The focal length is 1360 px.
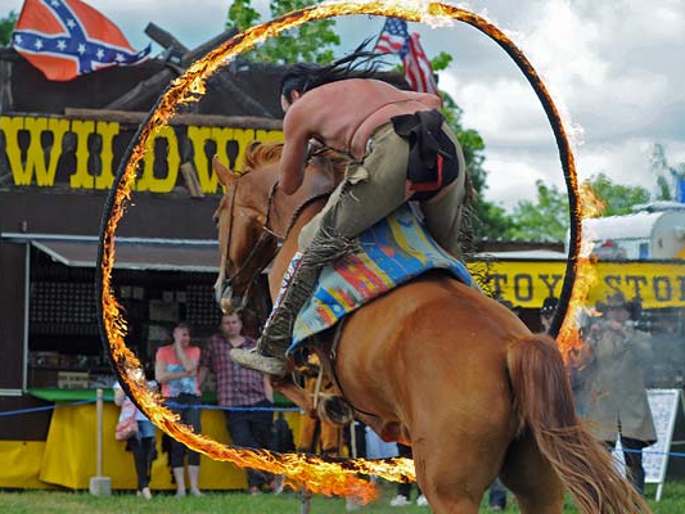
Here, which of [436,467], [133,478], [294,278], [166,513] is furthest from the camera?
[133,478]

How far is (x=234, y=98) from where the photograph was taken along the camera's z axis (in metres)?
17.2

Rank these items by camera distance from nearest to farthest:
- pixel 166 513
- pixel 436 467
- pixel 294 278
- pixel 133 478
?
pixel 436 467
pixel 294 278
pixel 166 513
pixel 133 478

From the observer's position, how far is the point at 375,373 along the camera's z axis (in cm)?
648

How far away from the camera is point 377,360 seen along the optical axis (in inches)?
253

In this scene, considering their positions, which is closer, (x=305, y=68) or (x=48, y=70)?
(x=305, y=68)

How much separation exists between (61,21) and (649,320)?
802cm

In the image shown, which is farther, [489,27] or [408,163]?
[489,27]

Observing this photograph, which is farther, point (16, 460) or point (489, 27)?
point (16, 460)

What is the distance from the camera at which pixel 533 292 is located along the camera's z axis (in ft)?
53.4

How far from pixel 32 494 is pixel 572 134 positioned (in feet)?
29.9

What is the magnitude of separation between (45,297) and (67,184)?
1558mm

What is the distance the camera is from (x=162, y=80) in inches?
662

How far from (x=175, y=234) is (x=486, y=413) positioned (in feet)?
37.5

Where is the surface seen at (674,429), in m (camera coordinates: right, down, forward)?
(3.90, 2.03, 15.96)

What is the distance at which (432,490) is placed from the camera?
19.3 feet

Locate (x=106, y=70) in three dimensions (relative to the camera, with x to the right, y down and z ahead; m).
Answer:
(-2.90, -2.30, 16.75)

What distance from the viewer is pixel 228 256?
872 centimetres

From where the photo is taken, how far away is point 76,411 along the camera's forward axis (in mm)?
15473

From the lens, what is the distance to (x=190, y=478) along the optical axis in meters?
15.1

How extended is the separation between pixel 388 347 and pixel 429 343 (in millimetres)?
318

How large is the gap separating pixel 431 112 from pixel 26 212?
33.2ft

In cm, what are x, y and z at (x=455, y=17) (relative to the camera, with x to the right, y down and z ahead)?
(68, -143, 812)
